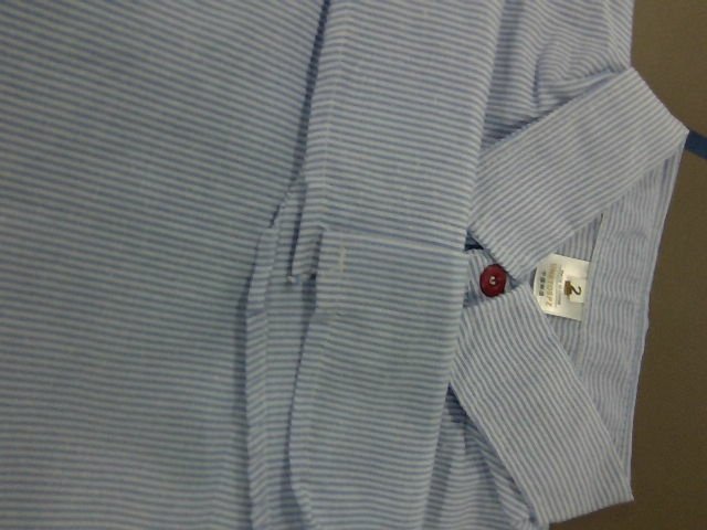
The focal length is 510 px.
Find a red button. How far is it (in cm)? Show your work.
Pixel: (492, 281)
Edge pixels: (493, 264), (493, 296)
Size in pixels = 296 - 264 = 32 px
Physical size ≈ 1.3 cm
Distance from the camera = focal length × physical size / size in pixels = 510 × 1.3 / 32 = 20.7 cm
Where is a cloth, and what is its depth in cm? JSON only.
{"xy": [254, 337], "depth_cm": 16.4}
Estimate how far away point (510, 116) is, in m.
0.20
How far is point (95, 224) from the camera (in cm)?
15.9
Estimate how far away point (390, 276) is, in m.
0.18
